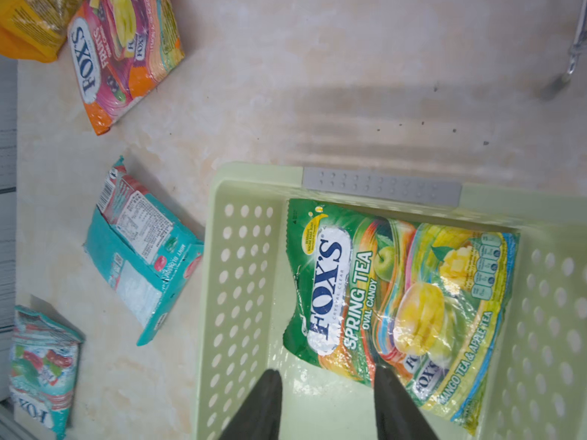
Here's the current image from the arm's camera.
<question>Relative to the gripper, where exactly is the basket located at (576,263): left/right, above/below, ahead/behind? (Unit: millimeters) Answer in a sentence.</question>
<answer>The hand-frame displacement from the fingertips to the basket is 119 mm right, 20 mm up and 41 mm forward.</answer>
